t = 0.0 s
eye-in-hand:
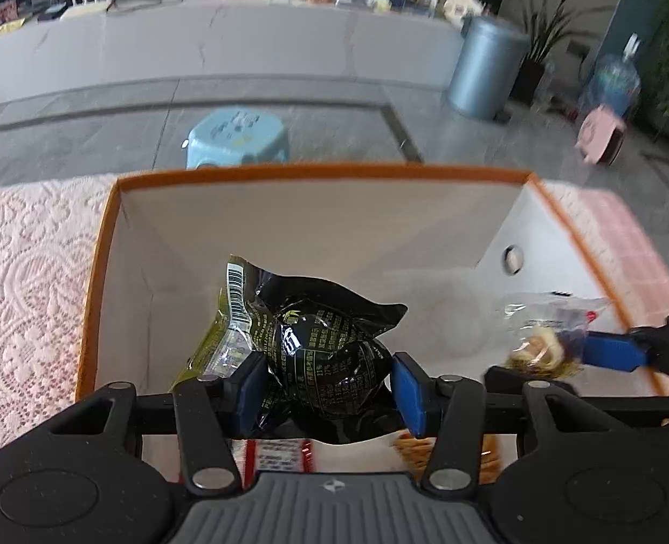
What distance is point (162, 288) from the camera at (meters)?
0.29 meters
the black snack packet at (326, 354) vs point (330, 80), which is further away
Point (330, 80)
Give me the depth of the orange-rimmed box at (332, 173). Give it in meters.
0.24 meters
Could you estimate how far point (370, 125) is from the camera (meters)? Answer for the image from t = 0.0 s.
1.28 meters
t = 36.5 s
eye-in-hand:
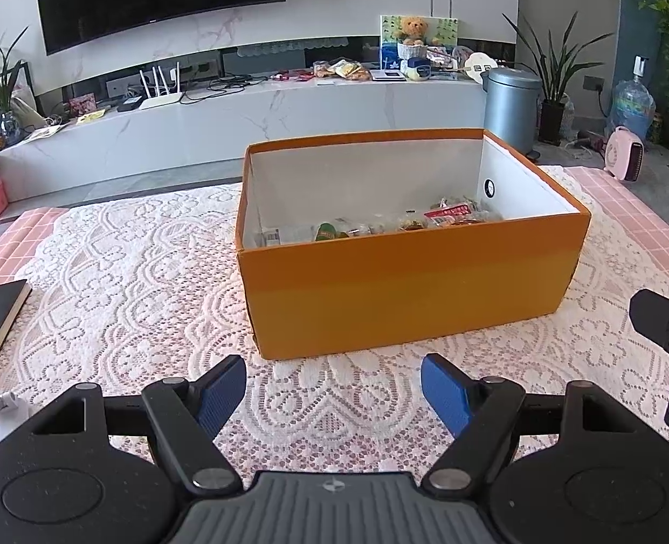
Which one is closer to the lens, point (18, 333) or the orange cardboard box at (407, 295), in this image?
The orange cardboard box at (407, 295)
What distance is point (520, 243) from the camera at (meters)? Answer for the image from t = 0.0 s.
0.30 meters
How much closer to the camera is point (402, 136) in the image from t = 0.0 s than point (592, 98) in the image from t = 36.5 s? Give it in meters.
0.67 meters
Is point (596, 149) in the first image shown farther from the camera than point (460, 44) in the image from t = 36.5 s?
No
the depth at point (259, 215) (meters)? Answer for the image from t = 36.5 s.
0.48 meters
